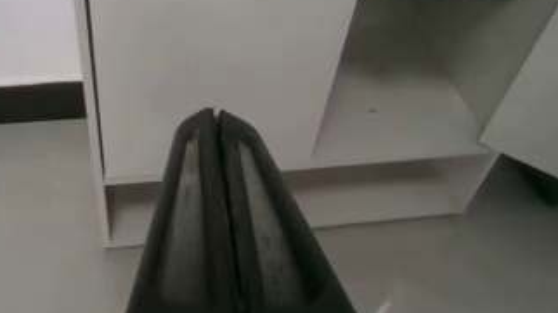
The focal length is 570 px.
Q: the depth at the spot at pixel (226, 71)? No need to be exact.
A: 48cm.
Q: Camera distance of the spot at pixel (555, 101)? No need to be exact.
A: 58cm.
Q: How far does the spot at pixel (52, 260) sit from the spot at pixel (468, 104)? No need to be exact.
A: 51cm.
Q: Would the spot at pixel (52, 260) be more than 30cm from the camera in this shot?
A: Yes.
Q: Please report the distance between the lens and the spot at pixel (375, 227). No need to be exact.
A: 72cm.
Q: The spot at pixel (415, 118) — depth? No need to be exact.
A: 68cm.
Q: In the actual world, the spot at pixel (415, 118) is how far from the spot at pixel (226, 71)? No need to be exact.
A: 28cm.
